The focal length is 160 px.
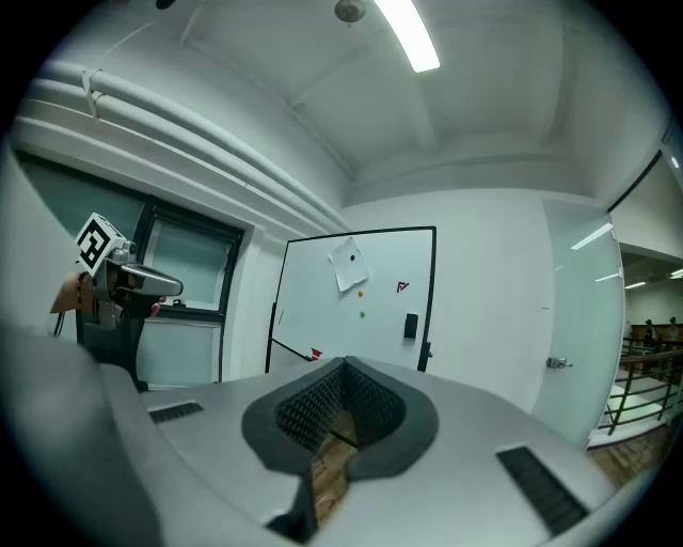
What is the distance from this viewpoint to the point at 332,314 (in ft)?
3.272

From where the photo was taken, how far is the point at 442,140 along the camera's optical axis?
1.631 meters

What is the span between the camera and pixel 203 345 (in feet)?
3.987

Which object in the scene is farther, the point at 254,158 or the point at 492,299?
the point at 492,299

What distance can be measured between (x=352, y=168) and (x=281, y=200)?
1.718 metres

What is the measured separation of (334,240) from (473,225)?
128.5cm

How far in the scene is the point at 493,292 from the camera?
1.029 meters

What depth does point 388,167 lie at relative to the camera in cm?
207.7

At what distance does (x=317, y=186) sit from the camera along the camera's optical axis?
6.191ft

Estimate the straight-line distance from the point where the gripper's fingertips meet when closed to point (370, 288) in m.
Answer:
0.801

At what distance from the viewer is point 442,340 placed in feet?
3.897

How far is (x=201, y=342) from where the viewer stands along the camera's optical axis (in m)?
1.203

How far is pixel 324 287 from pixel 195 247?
1.284 m

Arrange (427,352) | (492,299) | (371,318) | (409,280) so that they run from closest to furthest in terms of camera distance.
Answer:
1. (427,352)
2. (409,280)
3. (371,318)
4. (492,299)

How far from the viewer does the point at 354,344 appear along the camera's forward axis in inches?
34.31

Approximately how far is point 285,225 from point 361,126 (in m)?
1.657

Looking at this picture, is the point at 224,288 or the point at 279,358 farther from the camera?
the point at 279,358

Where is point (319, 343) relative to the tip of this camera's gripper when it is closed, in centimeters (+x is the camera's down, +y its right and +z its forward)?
(39.3, -15.1, 90.0)

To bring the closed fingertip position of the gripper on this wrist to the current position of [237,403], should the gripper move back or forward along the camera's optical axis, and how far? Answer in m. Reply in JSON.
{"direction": "back", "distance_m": 0.061}

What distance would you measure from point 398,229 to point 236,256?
1515 mm

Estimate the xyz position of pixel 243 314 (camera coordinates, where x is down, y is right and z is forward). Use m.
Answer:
(0.352, -0.899, 1.298)

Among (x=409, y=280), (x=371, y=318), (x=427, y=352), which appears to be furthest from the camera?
(x=371, y=318)

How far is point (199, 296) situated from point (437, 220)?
242.4 centimetres

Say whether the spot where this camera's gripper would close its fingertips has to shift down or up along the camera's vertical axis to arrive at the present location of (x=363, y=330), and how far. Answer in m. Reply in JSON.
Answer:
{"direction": "down", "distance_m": 0.251}

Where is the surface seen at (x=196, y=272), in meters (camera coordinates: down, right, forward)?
(-0.024, -1.362, 1.192)

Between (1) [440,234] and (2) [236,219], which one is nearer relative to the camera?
(2) [236,219]

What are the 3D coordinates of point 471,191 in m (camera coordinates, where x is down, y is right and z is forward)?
(-0.855, 1.299, 1.284)
